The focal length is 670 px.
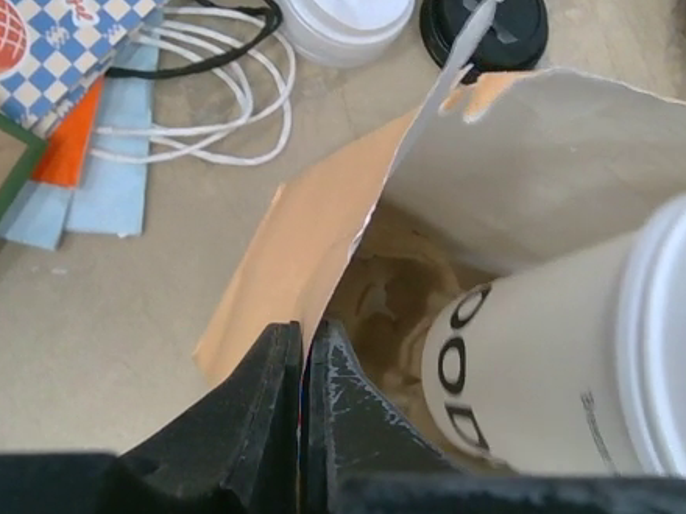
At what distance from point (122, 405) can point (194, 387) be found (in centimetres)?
4.1

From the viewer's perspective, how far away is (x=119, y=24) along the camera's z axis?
376mm

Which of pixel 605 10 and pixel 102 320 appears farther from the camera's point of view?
pixel 605 10

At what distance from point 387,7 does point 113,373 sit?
0.902ft

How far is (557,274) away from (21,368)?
0.316 metres

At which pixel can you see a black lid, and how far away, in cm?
(515, 30), 44.8 cm

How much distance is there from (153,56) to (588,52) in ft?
1.005

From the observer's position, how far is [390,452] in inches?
3.12

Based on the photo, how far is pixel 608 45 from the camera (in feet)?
1.588

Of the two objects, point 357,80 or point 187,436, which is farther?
point 357,80

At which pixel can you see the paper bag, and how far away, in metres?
(593, 153), 0.196 metres

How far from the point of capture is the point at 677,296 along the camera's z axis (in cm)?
14.2

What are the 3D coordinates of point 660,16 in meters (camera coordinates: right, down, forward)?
(0.241, -0.183, 0.497)

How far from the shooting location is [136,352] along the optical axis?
15.54 inches

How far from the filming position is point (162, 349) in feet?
1.305

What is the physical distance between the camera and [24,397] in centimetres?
38.0

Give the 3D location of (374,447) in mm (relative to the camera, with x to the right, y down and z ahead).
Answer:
(4, 23, 81)

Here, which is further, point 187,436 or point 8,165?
point 8,165

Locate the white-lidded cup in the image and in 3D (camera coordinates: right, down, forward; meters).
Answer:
(521, 363), at (0.049, 0.029, 0.185)

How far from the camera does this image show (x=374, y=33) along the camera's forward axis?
40.7 centimetres
